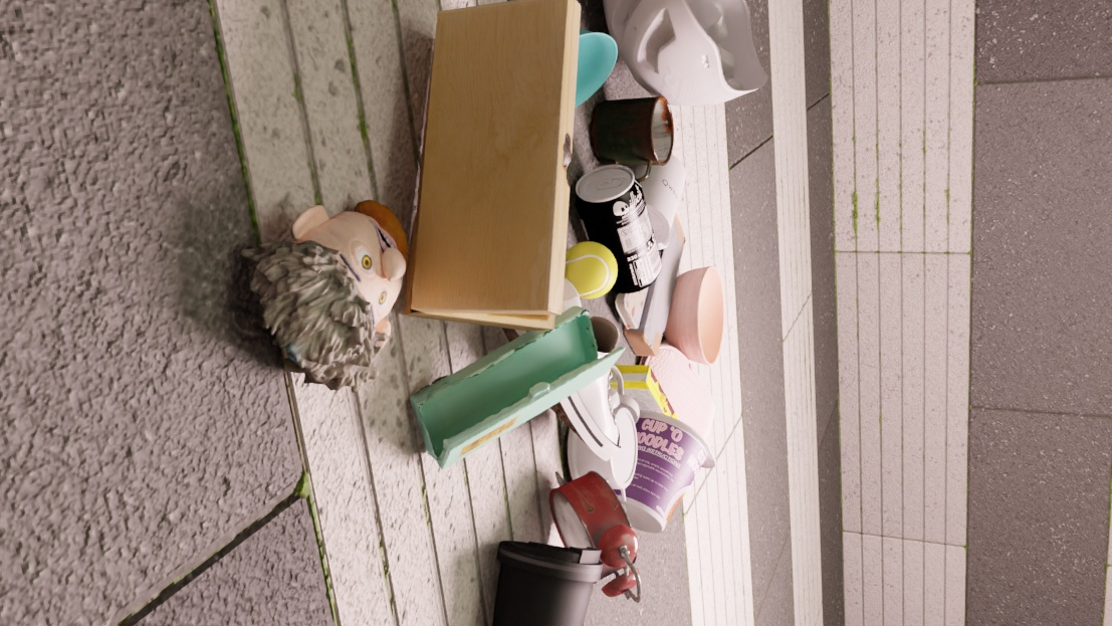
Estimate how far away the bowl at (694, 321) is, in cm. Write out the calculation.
Opposite edges: (711, 266), (693, 361)
Real size ~ 14.5 cm
Size in the image = sqrt((711 - 693)**2 + (361 - 266)**2) = 97 px
Focal length ~ 920 px
Depth = focal length * real size / size in the image = 920 * 14.5 / 97 = 137.5 cm
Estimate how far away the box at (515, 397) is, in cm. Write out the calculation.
Opposite edges: (431, 456), (621, 347)
Real size ~ 19.3 cm
Size in the image = sqrt((621 - 431)**2 + (456 - 347)**2) = 219 px
Depth = focal length * real size / size in the image = 920 * 19.3 / 219 = 81.1 cm
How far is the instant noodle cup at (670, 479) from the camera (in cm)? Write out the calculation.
Opposite edges: (655, 412), (655, 533)
Real size ~ 15.7 cm
Size in the image = 533 - 412 = 121 px
Depth = focal length * real size / size in the image = 920 * 15.7 / 121 = 119.4 cm
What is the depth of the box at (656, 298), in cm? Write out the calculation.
Opposite edges: (676, 217), (644, 358)
Real size ~ 20.1 cm
Size in the image = sqrt((676 - 644)**2 + (358 - 217)**2) = 145 px
Depth = focal length * real size / size in the image = 920 * 20.1 / 145 = 127.5 cm
